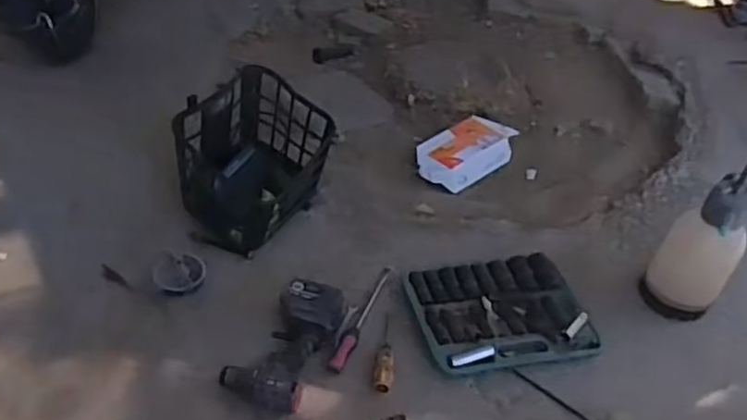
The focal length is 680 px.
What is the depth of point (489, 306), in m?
1.248
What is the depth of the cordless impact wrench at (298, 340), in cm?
118.2
